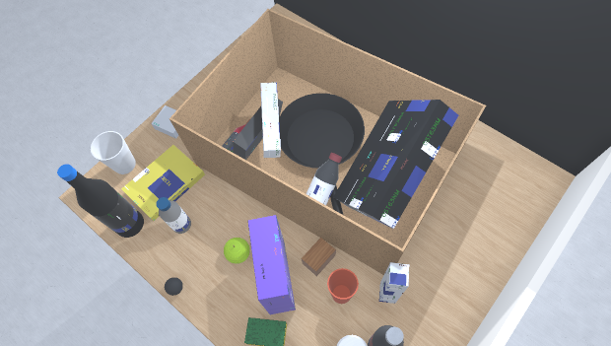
Please tell me whether the box at column 271, row 265 or the block at column 318, row 256 is farther from the camera. -> block
What distance is the bottle at column 103, row 202 from the camera at (m)? -> 0.939
Could you estimate how far the point at column 349, row 153 is from the camera (m)? -> 1.166
Which is further off, the pan at column 320, row 131 or the point at column 487, row 337? -> pan at column 320, row 131
how far apart the bottle at column 103, row 202 and the block at column 318, row 256
Measure in m. -> 0.496
Checking: how far is the point at column 487, row 337 from the pan at column 320, row 131 (m)? -> 0.664
